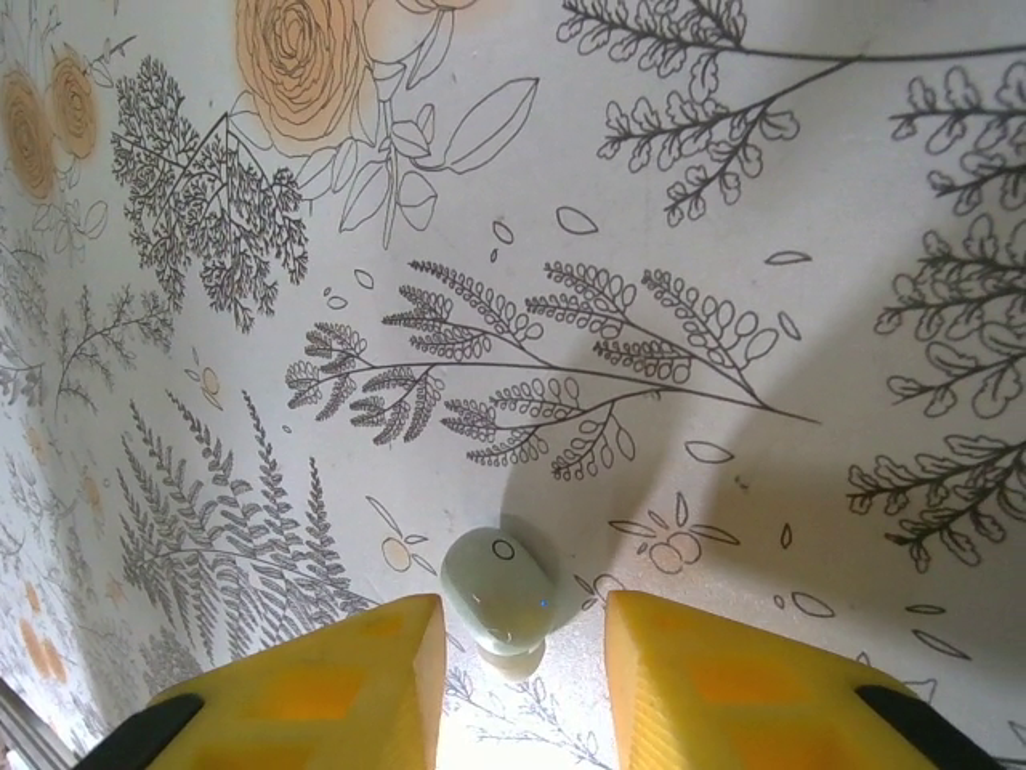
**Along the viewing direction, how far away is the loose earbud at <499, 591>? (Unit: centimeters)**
10.0 centimeters.

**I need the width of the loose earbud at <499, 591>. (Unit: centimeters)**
Just about 1.5 centimeters.

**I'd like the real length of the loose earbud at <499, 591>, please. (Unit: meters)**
I'd put the loose earbud at <499, 591> at 0.027 meters.

